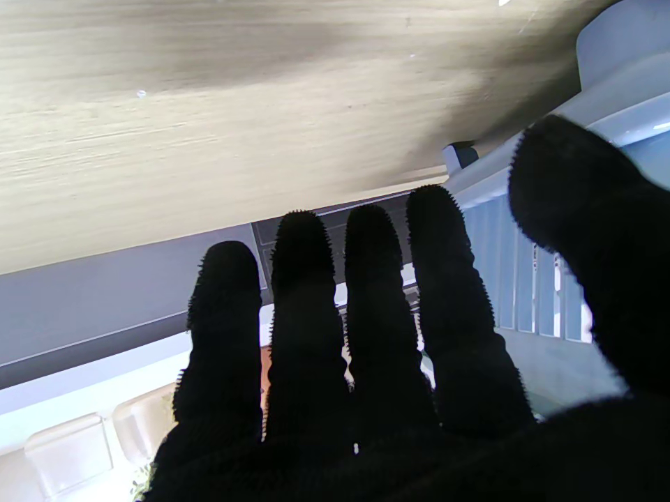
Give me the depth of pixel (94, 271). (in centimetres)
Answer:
52.6
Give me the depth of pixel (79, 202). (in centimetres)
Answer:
26.8
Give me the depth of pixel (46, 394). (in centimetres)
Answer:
48.9
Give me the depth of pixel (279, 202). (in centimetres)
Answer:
40.0
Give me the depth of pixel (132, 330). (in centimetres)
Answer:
52.9
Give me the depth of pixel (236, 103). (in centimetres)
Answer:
19.0
